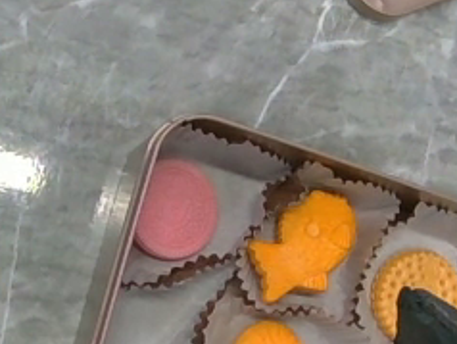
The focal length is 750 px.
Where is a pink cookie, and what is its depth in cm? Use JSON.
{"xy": [175, 225], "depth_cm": 32.6}
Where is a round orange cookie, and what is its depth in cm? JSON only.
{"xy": [429, 271], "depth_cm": 36.6}
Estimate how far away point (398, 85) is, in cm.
38.5
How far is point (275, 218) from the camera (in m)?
0.345
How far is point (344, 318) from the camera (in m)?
0.349
